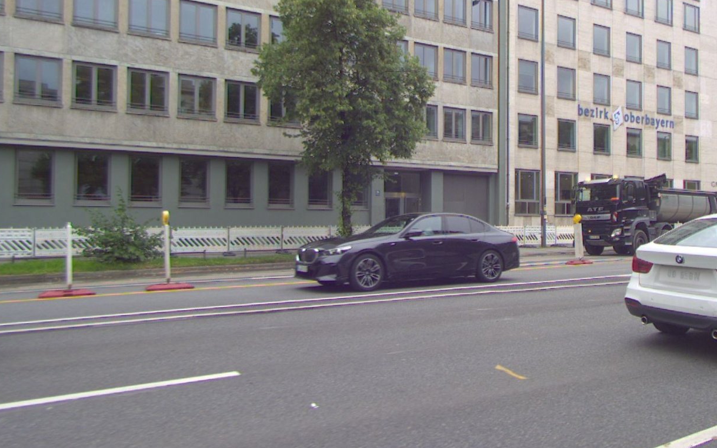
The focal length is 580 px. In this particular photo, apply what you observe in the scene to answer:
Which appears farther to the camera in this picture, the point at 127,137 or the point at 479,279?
the point at 127,137

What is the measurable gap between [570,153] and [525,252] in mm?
23112

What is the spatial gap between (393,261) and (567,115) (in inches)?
1035

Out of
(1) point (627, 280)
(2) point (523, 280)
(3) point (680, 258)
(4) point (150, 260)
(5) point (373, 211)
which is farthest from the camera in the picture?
(5) point (373, 211)

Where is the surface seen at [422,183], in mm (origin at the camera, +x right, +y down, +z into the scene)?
(3405, -2054, 30576)

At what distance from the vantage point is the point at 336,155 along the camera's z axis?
815 inches

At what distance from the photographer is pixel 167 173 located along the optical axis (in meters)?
24.9

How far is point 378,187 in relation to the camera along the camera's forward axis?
93.9 ft

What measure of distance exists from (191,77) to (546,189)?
20.0m

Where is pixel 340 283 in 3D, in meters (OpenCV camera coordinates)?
(-0.33, 1.15, 11.86)

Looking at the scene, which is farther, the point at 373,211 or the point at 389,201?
the point at 389,201

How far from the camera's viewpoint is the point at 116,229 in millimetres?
18183

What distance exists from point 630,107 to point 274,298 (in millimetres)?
33687

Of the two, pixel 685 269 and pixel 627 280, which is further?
pixel 627 280

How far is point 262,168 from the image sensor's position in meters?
26.5

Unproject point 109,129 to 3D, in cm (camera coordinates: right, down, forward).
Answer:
(-954, -355, 2371)

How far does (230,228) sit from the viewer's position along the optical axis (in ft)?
79.1

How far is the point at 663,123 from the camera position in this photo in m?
37.2

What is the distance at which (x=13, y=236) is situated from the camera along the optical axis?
21345mm

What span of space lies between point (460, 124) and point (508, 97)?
145 inches

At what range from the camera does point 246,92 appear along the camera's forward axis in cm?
2996

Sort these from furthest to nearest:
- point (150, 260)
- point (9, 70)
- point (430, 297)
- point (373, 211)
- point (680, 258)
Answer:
1. point (373, 211)
2. point (9, 70)
3. point (150, 260)
4. point (430, 297)
5. point (680, 258)

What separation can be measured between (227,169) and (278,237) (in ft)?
25.9
